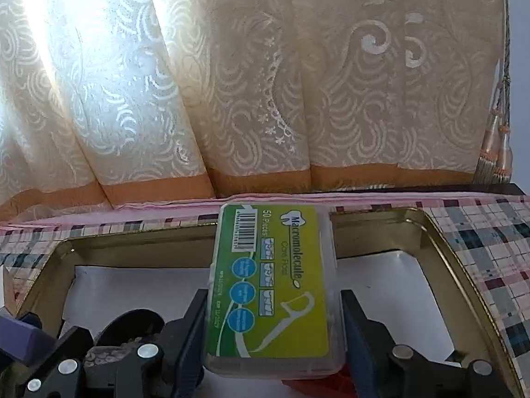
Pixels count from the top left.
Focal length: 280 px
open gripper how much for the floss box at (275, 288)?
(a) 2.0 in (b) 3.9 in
(a) 2.0 in
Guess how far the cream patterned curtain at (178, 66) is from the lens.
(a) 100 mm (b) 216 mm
(b) 216 mm
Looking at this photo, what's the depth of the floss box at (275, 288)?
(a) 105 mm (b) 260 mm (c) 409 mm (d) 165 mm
(a) 105 mm
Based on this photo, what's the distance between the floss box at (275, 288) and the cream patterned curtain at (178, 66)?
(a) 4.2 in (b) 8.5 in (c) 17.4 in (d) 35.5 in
(b) 8.5 in
